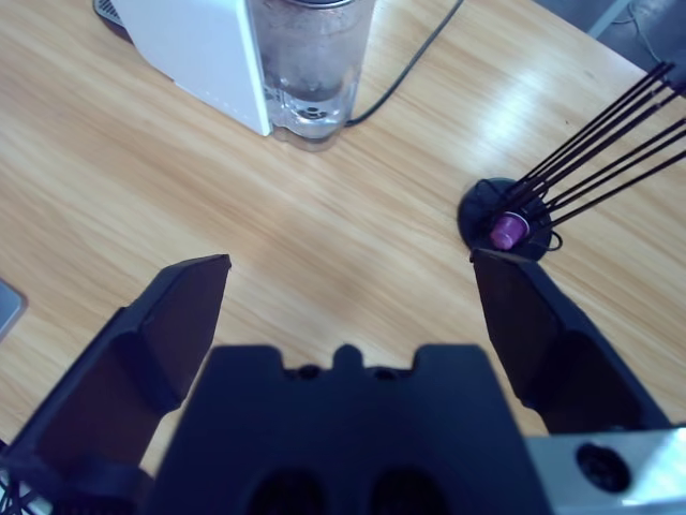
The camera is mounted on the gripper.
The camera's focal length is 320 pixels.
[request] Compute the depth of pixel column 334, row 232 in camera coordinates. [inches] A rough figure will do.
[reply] 14 inches
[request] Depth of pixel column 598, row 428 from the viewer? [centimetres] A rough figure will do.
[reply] 7 centimetres
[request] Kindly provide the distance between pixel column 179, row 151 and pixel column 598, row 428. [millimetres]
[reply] 402 millimetres
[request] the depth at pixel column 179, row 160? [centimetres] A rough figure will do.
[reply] 34 centimetres
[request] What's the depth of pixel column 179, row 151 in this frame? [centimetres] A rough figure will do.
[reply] 35 centimetres
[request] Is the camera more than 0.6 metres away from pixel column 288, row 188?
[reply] no
